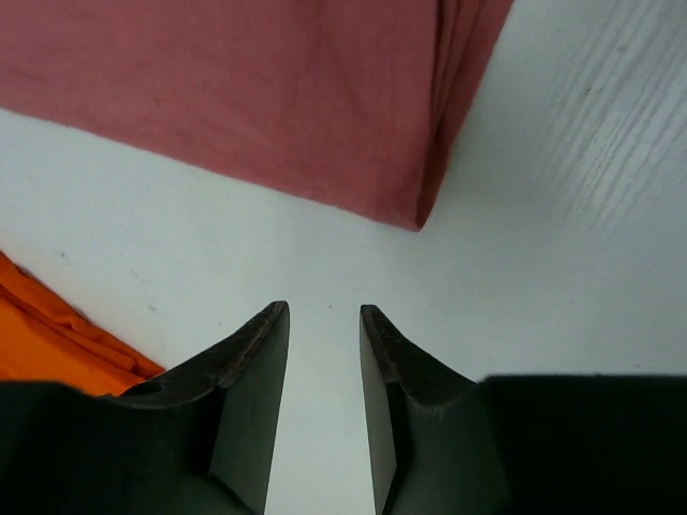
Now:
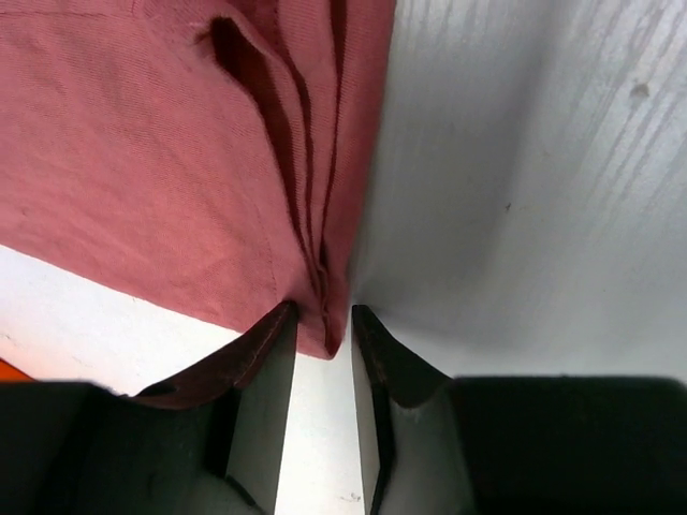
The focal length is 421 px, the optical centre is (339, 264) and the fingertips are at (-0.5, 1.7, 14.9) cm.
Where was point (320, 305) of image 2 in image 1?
[421, 182]
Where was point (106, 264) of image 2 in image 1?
[225, 152]
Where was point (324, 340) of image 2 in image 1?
[415, 216]
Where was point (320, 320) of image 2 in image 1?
[415, 197]
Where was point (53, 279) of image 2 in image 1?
[152, 178]
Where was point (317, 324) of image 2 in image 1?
[410, 202]
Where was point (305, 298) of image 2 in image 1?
[410, 174]
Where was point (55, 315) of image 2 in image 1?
[129, 224]
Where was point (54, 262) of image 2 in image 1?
[170, 153]
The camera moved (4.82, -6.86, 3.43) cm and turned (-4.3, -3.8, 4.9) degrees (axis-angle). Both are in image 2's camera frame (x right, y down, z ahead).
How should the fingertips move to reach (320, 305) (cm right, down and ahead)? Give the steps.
Same point in image 1: (421, 182)
Lens distortion: small
With the camera's turn undone = (421, 182) rotated by (4.3, 3.8, -4.9) degrees = (443, 139)
Parallax in y = 139 - 305 = -166 px
Pixels from centre = 139 - 264 = -125 px
Depth = (focal length · move down - pixels from centre · move ahead) / parallax = (421 · (-6.86) - (-125) · 3.43) / (-166) = (-2888.06 - (-428.75)) / (-166) = -2459.31 / (-166) = 14.8 cm
Right of the camera = (x - centre x) · depth / focal length = (320 - 339) · 14.8 / 421 = -0.7 cm
Down from the camera = (y - centre y) · depth / focal length = (305 - 264) · 14.8 / 421 = 1.4 cm
Offset = (right, down, depth) - fingertips = (-0.7, 1.4, 14.8) - (-0.5, 1.7, 14.9) = (-0.2, -0.3, -0.1) cm
Between the fingers? yes
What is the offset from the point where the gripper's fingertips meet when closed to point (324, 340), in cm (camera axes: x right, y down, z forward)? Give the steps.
Same point in image 1: (415, 216)
Lens distortion: small
With the camera's turn undone = (415, 216) rotated by (4.3, 3.8, -4.9) degrees = (439, 175)
Parallax in y = 175 - 340 = -165 px
Pixels from centre = 175 - 264 = -89 px
Depth = (focal length · move down - pixels from centre · move ahead) / parallax = (421 · (-6.86) - (-89) · 3.43) / (-165) = (-2888.06 - (-305.27)) / (-165) = -2582.79 / (-165) = 15.7 cm
Right of the camera = (x - centre x) · depth / focal length = (324 - 339) · 15.7 / 421 = -0.6 cm
Down from the camera = (y - centre y) · depth / focal length = (340 - 264) · 15.7 / 421 = 2.8 cm
Offset = (right, down, depth) - fingertips = (-0.6, 2.8, 15.7) - (-0.5, 1.7, 14.9) = (-0.1, 1.1, 0.8) cm
Between the fingers? maybe
